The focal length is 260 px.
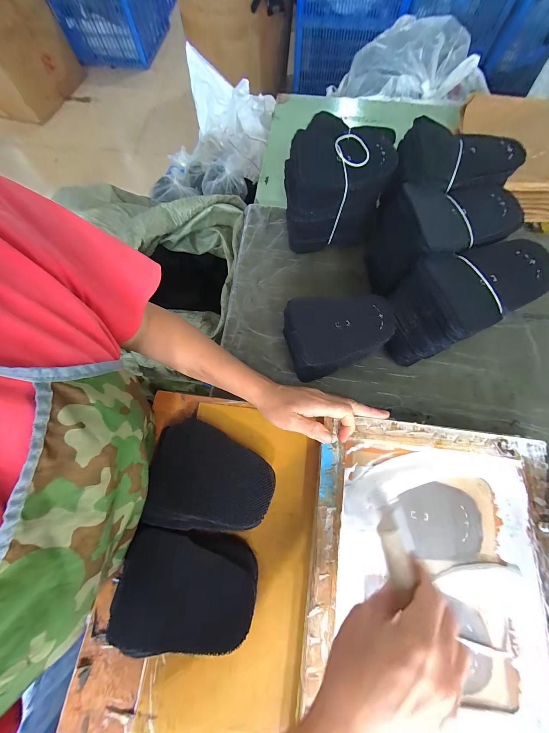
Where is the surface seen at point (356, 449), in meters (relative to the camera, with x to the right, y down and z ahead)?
(0.111, 0.112, 0.344)

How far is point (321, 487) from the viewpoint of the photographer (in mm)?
304

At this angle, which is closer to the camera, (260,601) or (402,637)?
(402,637)

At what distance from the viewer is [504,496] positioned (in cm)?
31.7

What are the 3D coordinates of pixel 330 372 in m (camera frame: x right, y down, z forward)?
(0.093, 0.010, 0.424)

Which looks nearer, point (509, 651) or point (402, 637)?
point (402, 637)

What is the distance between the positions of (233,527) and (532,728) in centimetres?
35.1

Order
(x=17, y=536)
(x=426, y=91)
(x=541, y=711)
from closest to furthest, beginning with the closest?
(x=17, y=536) → (x=541, y=711) → (x=426, y=91)

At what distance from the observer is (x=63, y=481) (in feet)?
0.571

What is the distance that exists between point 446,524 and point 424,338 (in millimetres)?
236

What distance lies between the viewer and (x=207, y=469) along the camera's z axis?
1.046ft

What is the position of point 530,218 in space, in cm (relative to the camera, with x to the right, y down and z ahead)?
(53.0, -30.7, 53.0)

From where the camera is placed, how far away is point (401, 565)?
220 millimetres

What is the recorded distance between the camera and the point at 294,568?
302 mm

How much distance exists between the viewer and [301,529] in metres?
0.319

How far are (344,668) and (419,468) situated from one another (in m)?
0.216

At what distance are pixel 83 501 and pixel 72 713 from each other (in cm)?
28.2

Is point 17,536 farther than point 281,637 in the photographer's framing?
No

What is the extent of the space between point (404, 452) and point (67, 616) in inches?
14.07

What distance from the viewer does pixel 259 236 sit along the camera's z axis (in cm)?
49.8

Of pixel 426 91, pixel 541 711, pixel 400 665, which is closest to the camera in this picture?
pixel 400 665

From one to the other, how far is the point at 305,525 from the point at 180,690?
0.206 m

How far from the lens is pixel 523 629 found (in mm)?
280
